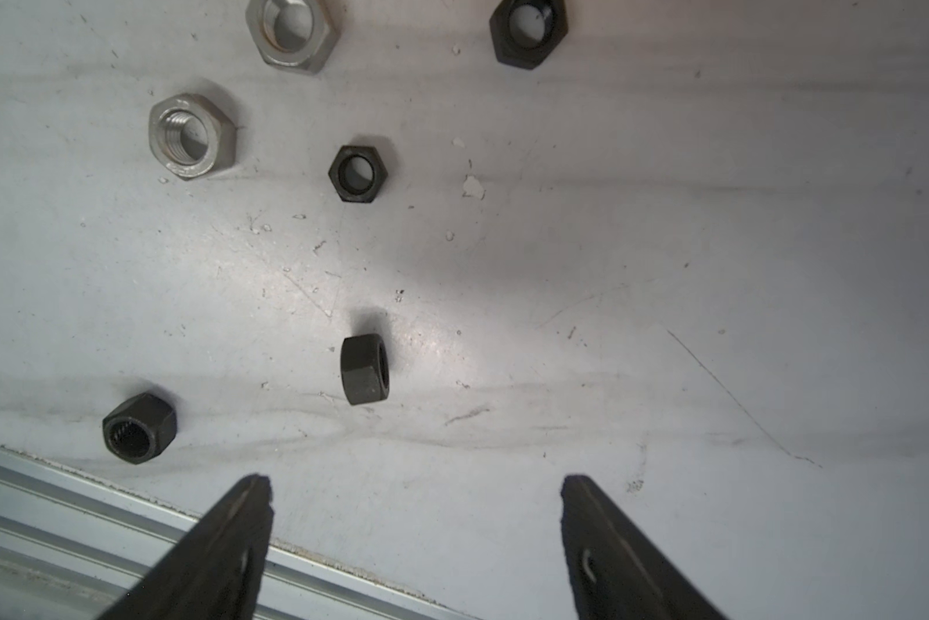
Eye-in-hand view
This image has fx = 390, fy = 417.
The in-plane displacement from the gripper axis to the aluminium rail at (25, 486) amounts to 19 centimeters to the left and 8 centimeters down.
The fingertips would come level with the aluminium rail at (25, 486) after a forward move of 6 centimeters.
